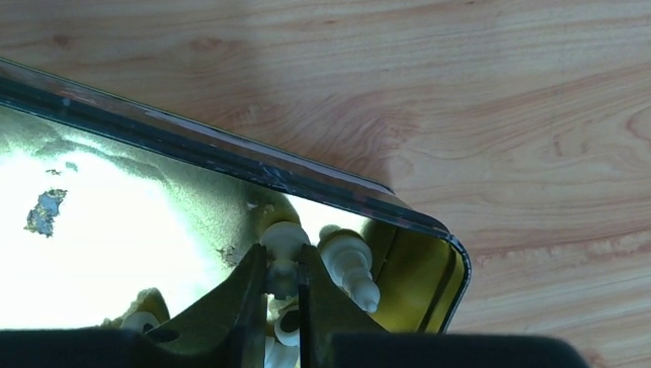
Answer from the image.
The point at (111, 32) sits 5 in from the camera.
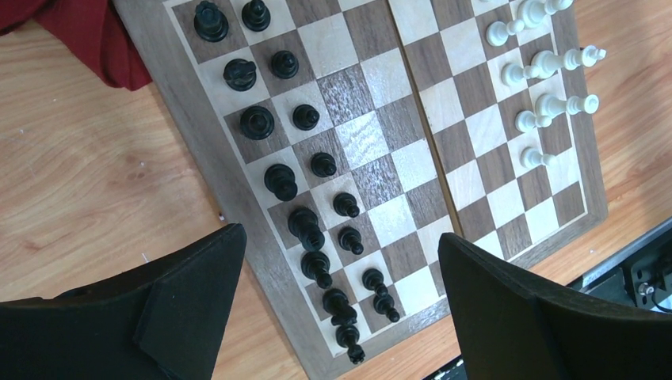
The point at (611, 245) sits 14 in from the camera.
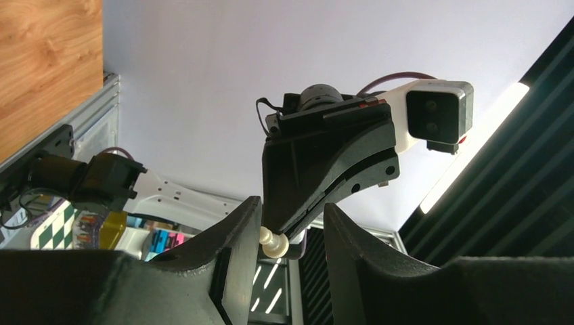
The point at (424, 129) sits 9 in from the camera.
